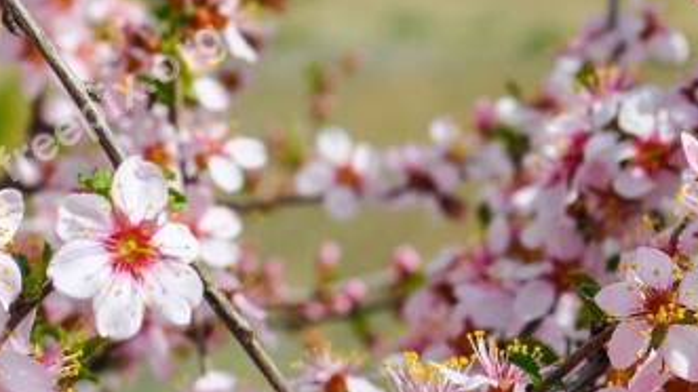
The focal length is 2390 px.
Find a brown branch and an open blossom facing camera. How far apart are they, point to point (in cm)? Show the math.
Brown branch: at (119, 154), depth ~ 34.3 cm
Open blossom facing camera: at (127, 253), depth ~ 33.6 cm
Gap in the image plane ~ 1.4 cm
Depth gap = 34.3 - 33.6 = 0.7 cm
Total distance = sqrt(gap in the image plane**2 + depth gap**2) = sqrt(1.4**2 + 0.7**2) = 1.6 cm
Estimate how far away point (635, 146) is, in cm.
42.2
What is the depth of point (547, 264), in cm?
43.9
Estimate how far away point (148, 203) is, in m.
0.335
